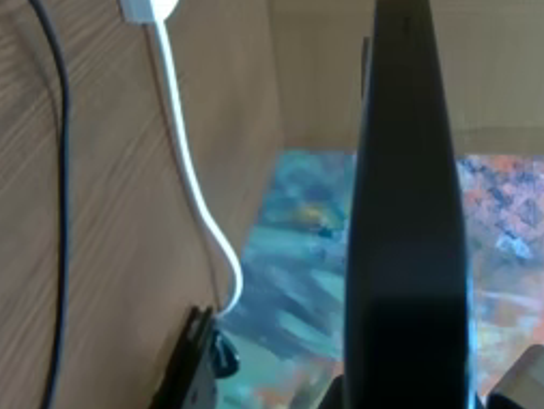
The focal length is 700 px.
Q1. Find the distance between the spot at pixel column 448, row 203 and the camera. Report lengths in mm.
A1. Estimated at 66 millimeters.

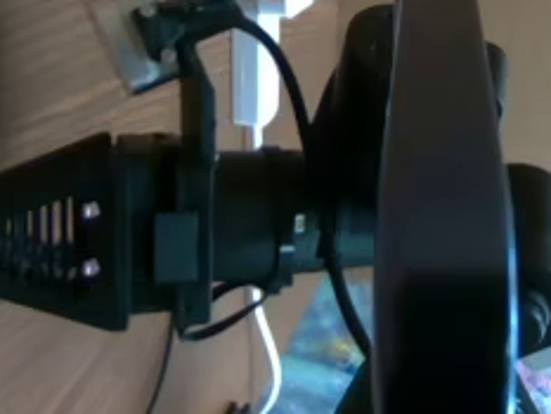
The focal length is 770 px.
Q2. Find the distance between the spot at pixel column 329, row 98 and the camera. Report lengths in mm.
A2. Estimated at 325 millimeters.

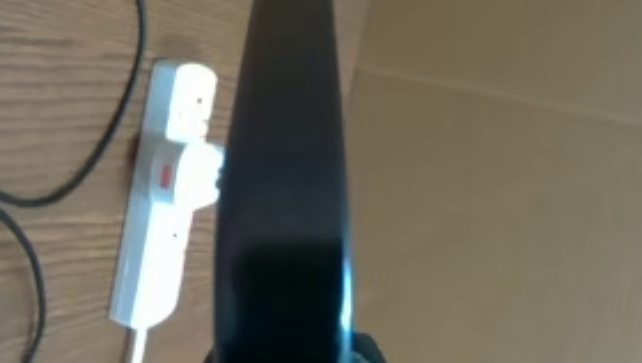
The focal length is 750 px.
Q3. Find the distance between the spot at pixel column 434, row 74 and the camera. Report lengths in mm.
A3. Estimated at 921 millimeters.

